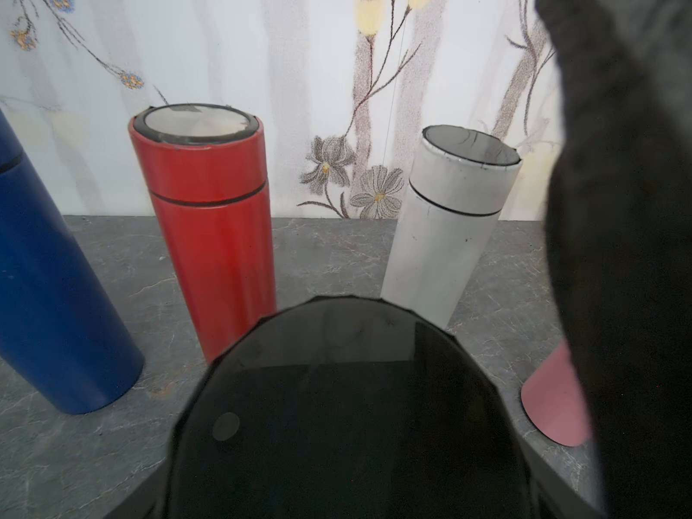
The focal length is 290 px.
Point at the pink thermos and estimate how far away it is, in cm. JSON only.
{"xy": [553, 399], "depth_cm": 25.9}
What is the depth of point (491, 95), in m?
0.46
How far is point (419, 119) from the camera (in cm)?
46.3
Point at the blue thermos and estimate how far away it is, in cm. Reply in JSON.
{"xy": [18, 277], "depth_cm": 16.1}
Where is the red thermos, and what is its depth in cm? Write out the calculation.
Position in the image: (212, 233)
Opposite edges: (164, 239), (270, 204)
Span in pixels = sqrt((270 - 164)^2 + (239 - 204)^2) = 112 px
Real span: about 6.0 cm
Depth = focal length * real span / span in pixels = 290 * 6.0 / 112 = 15.5 cm
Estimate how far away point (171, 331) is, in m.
0.30
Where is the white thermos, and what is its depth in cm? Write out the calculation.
Position in the image: (440, 233)
Opposite edges: (403, 206), (488, 240)
Span in pixels = sqrt((488 - 403)^2 + (240 - 206)^2) = 92 px
Real span: about 5.8 cm
Depth = focal length * real span / span in pixels = 290 * 5.8 / 92 = 18.3 cm
